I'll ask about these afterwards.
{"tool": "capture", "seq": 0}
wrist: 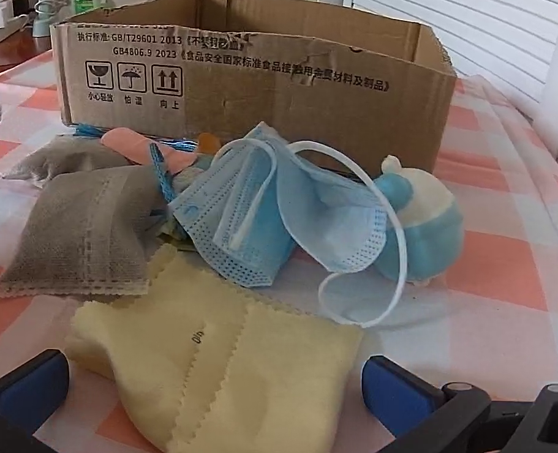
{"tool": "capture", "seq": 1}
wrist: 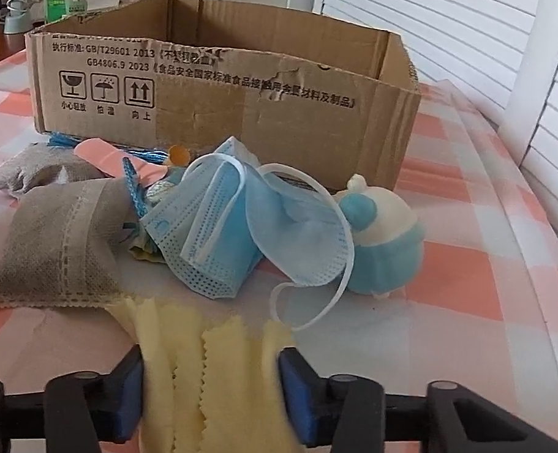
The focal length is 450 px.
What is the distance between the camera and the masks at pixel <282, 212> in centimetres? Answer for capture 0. Roughly 18.2 cm.
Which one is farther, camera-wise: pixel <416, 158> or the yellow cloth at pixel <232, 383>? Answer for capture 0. Pixel <416, 158>.
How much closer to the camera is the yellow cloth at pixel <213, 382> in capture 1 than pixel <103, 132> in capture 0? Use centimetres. 13.5 cm.
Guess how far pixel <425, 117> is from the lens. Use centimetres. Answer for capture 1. Roughly 43.2 cm.
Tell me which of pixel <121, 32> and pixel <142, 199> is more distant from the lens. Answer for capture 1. Pixel <121, 32>.
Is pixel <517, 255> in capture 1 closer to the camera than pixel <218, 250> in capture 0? No.
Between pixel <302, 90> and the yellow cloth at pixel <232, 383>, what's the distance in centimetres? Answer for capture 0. Roughly 16.7 cm.
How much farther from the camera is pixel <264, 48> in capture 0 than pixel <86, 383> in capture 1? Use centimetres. 15.1 cm.
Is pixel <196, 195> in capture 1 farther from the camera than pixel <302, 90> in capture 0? No.
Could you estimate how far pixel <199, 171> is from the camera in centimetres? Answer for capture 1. Roughly 22.4 cm.
